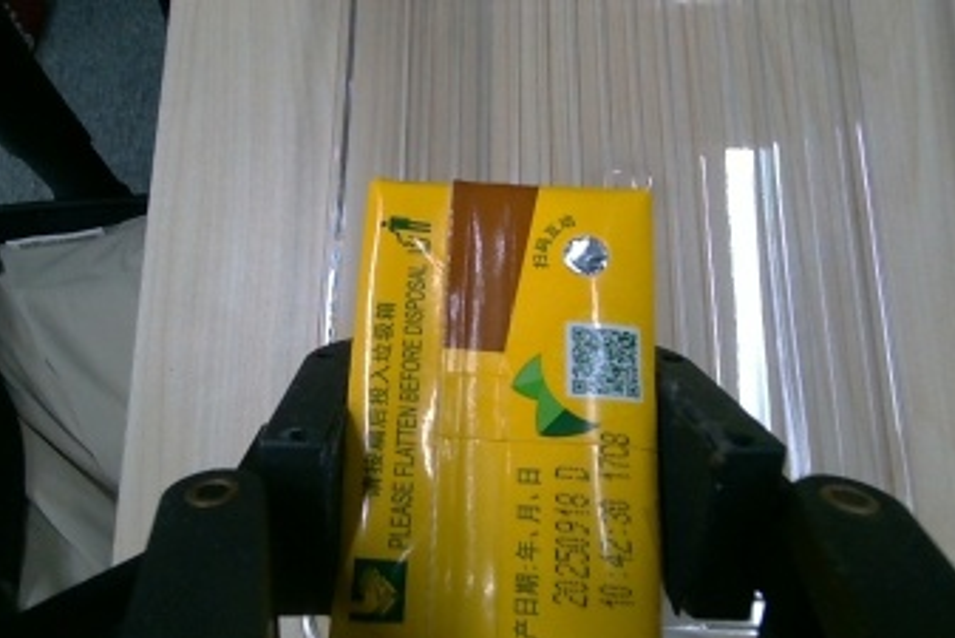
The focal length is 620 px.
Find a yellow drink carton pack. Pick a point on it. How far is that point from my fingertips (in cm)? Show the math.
Where the fingertips would meet: pixel (478, 387), depth ≈ 11.2 cm
Yellow drink carton pack: pixel (500, 574), depth ≈ 7.6 cm
Ahead = object depth − fingertip depth = 7.6 − 11.2 = -3.6 cm
Right of the fingertips ≈ 0.0 cm
Down from the fingertips ≈ 2.1 cm
Straight-line distance = √(ahead² + right² + down²) = √((-3.6)² + 0.0² + 2.1²) = 4.2 cm
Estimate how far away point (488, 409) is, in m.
0.081
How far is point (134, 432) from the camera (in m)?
0.205
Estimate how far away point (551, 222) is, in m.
0.087
